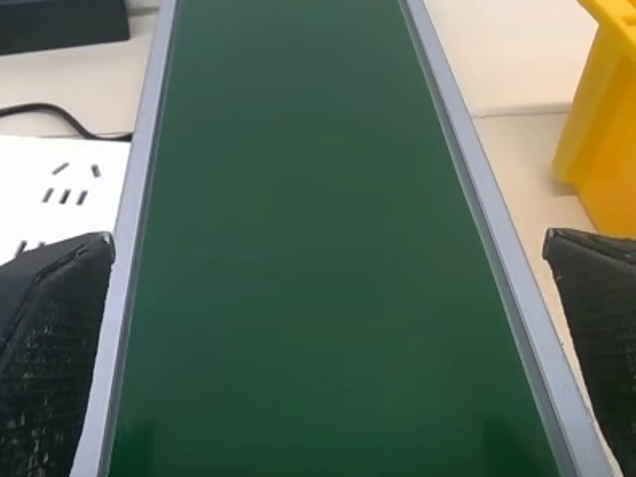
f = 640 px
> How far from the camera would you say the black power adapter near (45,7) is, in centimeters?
33.1 cm or so.
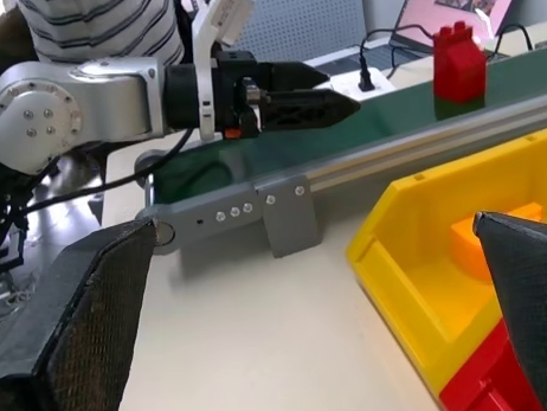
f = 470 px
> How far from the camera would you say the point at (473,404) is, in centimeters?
21.7 cm or so.
